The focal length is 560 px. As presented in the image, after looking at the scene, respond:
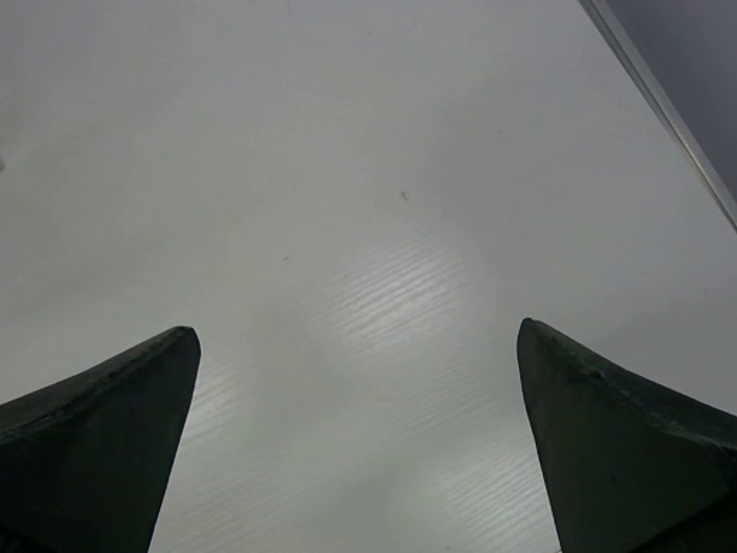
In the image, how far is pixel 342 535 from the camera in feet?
1.10

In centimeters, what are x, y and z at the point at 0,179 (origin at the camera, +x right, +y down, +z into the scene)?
(-24.9, -6.6, 37.7)

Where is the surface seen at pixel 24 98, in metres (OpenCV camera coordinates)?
(-0.241, -0.125, 0.390)

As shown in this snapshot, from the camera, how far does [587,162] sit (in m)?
0.39

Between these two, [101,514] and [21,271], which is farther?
[21,271]

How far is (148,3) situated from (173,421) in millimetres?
379

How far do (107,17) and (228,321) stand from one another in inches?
9.59

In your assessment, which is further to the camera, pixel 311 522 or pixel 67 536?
pixel 311 522

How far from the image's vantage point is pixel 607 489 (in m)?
0.09

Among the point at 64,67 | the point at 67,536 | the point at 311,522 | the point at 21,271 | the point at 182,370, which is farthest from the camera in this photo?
the point at 64,67

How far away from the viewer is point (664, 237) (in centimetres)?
37.7

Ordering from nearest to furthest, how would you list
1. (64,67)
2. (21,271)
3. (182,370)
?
1. (182,370)
2. (21,271)
3. (64,67)

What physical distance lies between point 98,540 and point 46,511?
19 millimetres

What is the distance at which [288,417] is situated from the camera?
0.35 metres

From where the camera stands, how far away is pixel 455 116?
15.45 inches

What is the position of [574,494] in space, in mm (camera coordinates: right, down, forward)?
(40, 42, 109)

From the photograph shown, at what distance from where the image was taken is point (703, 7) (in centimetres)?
38.1

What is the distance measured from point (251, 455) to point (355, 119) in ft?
0.76

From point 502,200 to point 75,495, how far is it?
1.091ft

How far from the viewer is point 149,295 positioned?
363 millimetres

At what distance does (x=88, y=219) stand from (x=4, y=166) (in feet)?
0.23

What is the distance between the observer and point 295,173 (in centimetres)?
38.1
